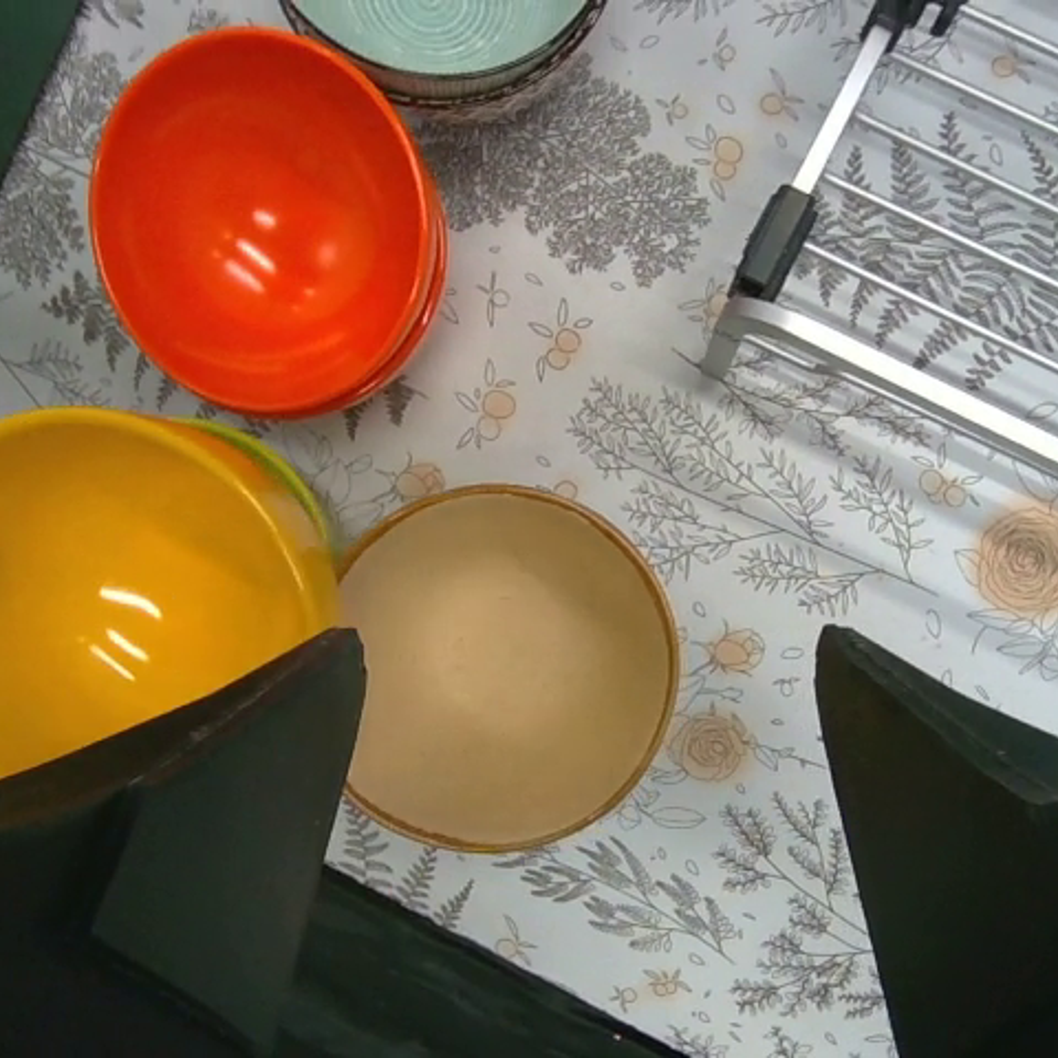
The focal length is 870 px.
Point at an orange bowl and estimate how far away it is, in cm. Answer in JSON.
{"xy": [265, 208], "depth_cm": 29.2}
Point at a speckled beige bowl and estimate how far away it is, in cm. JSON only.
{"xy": [514, 622], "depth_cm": 31.3}
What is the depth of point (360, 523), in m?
0.344
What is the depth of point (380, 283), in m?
0.278
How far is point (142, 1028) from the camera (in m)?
0.079
